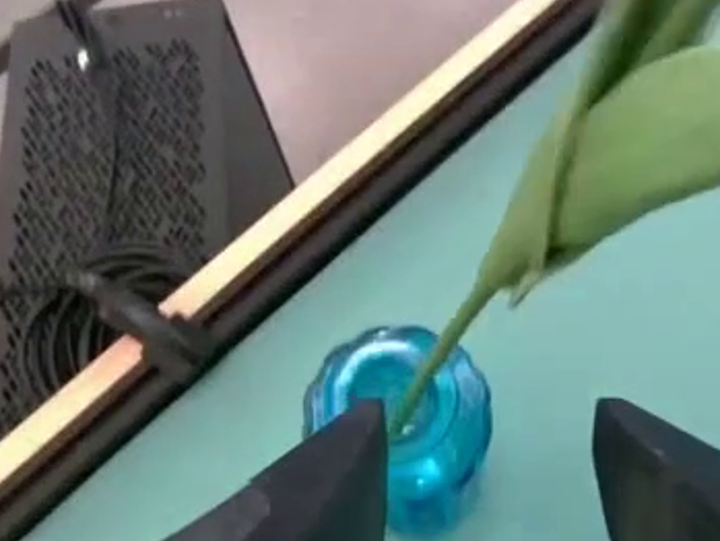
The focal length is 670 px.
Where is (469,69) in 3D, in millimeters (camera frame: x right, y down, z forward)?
(60, -108, 364)

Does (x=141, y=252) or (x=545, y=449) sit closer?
(x=545, y=449)

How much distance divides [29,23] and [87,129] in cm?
18.0

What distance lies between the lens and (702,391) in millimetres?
290

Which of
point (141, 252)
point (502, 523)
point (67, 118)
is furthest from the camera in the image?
point (67, 118)

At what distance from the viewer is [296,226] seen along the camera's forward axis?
338 mm

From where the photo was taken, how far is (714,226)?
0.322 metres

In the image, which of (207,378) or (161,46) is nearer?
(207,378)

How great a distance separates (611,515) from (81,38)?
0.864 meters

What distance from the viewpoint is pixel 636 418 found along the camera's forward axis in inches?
3.60

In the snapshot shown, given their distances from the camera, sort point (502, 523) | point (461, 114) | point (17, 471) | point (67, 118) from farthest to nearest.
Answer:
point (67, 118) → point (461, 114) → point (17, 471) → point (502, 523)

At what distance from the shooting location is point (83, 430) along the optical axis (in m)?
0.325

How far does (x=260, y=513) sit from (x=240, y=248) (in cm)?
27.7

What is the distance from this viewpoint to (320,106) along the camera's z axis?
1464 mm

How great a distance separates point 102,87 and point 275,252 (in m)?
0.568

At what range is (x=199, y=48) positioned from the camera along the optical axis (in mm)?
807

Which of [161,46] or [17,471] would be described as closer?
[17,471]

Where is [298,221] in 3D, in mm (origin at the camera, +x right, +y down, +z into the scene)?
(-30, -23, 338)

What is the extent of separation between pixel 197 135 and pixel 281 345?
1.615 feet

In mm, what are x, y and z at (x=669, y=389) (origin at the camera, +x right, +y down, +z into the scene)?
(143, 55, 293)

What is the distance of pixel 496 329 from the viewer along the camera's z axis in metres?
0.316

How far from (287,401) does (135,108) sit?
57.3 cm

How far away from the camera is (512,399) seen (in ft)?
0.987
